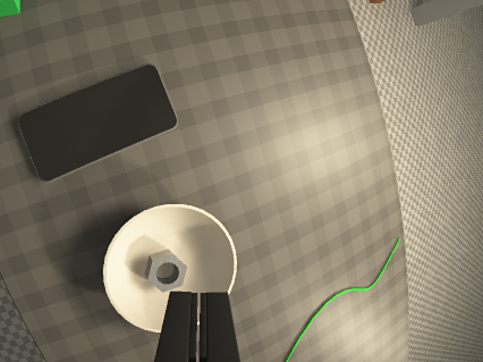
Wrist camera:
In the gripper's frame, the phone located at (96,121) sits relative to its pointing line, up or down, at 1.4 centimeters up.
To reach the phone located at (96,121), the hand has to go left.
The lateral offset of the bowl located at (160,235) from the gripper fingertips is 4.4 centimeters to the left.
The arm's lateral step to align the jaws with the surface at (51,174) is 15.0 centimeters to the left.
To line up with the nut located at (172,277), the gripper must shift left.
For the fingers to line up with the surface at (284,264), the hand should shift 10.8 centimeters to the right.
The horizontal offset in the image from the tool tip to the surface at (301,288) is 13.7 centimeters to the right.
